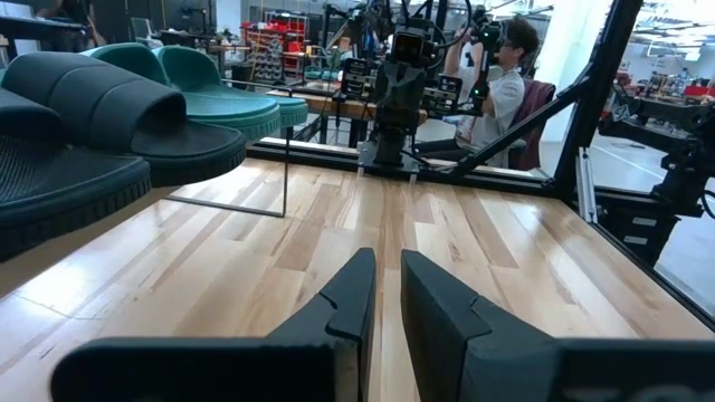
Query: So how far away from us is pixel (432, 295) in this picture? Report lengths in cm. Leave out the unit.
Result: 7.4
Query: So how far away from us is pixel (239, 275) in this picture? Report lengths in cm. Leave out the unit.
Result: 40.0
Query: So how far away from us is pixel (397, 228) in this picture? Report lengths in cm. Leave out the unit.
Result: 54.9
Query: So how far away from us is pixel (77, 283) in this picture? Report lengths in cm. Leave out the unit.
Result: 35.7
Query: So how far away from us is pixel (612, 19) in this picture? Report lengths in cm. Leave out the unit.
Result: 62.4
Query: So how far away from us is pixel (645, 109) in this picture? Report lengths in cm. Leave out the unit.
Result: 85.2
